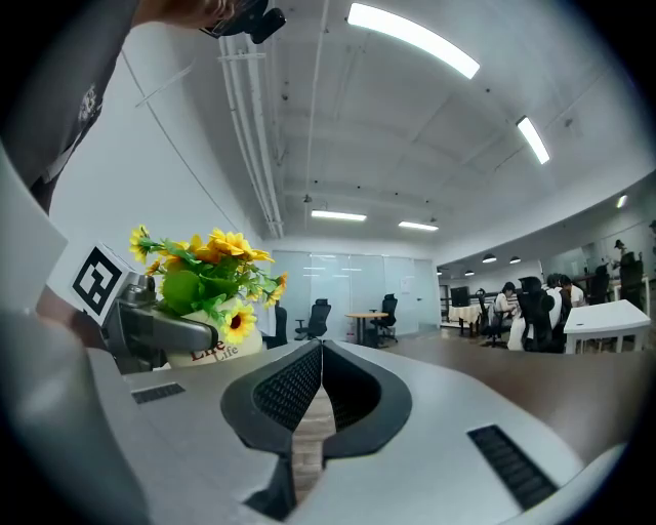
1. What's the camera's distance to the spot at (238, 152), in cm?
Roughly 204.5 centimeters from the viewpoint.
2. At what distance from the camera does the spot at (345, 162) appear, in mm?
Its depth is about 3018 millimeters.
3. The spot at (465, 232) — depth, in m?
That's 3.951 meters.
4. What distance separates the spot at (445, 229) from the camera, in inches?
About 186.4 inches.
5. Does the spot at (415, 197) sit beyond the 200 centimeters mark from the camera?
Yes
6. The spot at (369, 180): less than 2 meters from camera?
No
